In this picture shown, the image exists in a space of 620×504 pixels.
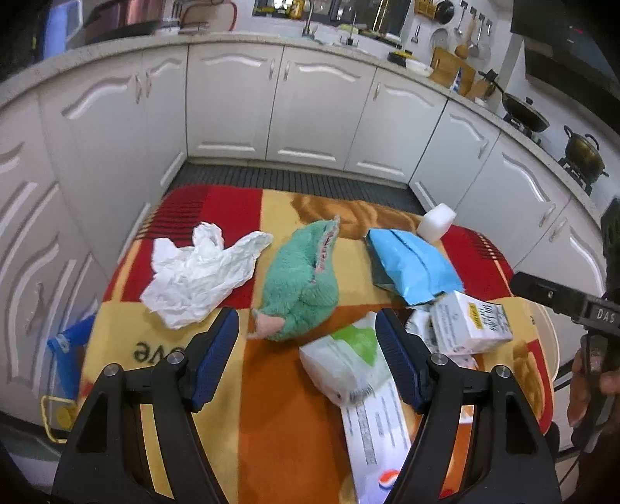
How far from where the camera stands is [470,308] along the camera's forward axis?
168mm

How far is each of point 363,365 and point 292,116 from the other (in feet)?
3.957

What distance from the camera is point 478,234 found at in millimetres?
364

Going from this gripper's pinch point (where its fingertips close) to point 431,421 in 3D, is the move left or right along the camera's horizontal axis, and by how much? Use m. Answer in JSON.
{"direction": "right", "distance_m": 0.034}

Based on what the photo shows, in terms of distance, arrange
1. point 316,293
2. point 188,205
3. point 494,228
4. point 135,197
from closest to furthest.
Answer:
point 316,293 → point 188,205 → point 135,197 → point 494,228

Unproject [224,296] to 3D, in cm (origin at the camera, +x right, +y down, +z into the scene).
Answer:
(-6.8, 3.6, 18.8)

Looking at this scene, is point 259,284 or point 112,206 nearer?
point 259,284

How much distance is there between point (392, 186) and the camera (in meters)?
1.456

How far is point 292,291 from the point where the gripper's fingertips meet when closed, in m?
0.039

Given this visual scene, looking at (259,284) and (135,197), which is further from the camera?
(135,197)

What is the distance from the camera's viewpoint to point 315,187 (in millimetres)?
1261

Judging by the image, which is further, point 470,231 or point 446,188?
point 446,188

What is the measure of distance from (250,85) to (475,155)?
3.679 feet

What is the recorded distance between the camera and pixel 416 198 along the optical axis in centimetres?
143.4

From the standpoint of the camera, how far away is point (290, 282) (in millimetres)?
170

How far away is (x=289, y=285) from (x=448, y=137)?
1333 millimetres

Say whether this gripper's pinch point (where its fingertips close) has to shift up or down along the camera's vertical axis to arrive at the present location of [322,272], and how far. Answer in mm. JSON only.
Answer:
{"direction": "up", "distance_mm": 21}

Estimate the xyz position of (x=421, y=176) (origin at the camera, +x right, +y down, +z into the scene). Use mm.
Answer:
(708, -479, 1306)

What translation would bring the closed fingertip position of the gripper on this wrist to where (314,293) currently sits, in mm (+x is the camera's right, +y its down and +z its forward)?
(6, -6, 39)

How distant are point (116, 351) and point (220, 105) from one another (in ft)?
3.924

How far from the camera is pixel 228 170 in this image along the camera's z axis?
121.8 centimetres

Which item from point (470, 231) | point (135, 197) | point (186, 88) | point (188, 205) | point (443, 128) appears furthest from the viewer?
point (443, 128)

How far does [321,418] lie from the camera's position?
0.145 m

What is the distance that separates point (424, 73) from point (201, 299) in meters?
1.515

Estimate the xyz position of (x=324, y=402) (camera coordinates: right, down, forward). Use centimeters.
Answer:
(1.4, 11.2, 15.5)

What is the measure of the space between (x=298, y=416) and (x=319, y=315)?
8.0cm

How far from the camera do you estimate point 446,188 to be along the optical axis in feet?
3.561
